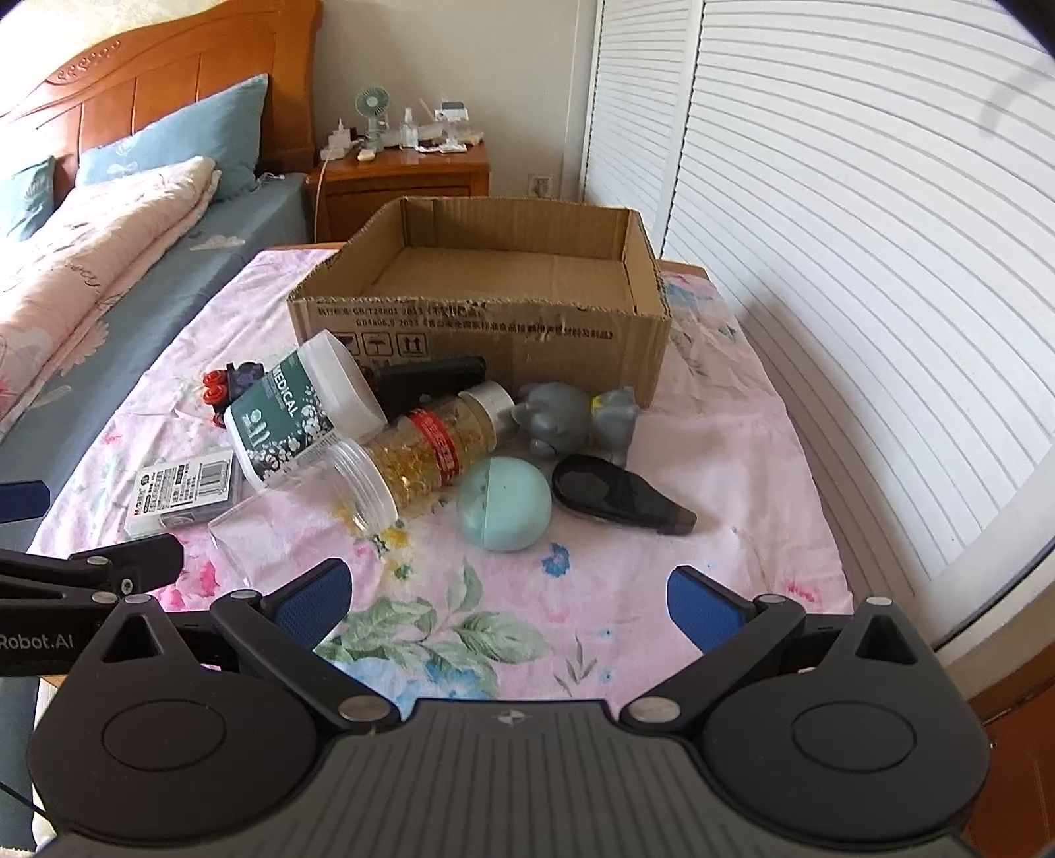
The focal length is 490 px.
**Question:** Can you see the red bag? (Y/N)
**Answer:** N.

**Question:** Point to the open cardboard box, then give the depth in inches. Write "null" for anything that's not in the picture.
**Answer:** <488, 330>, 11.9 inches

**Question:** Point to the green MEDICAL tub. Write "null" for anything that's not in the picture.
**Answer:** <301, 410>

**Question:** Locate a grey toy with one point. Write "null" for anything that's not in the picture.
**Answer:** <574, 423>

